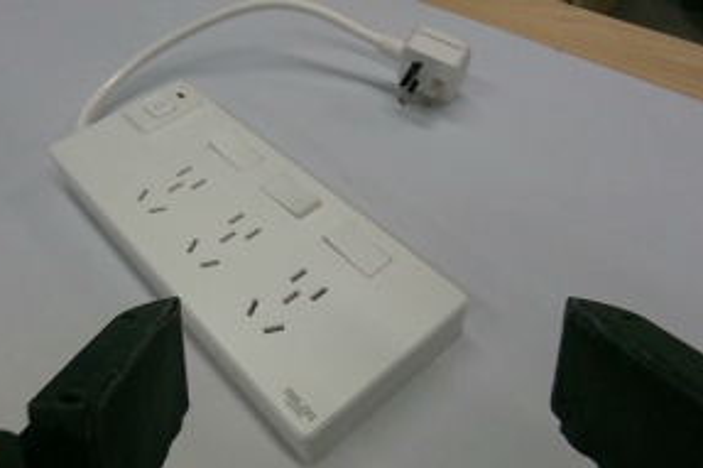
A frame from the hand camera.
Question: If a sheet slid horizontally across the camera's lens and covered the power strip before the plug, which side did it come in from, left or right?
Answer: Left.

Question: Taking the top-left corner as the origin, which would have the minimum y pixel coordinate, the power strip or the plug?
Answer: The plug.

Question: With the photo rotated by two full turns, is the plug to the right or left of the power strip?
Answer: Right.

